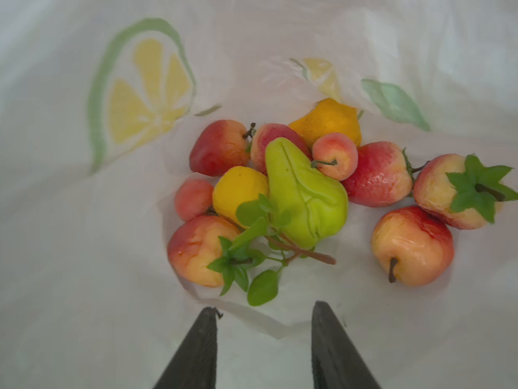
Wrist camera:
Report the distance the green pear lies ahead of the fingertips along the gripper's heading. No need to be exact. Answer: 104 mm
The green pear, relative to the gripper: left side or right side? Answer: right
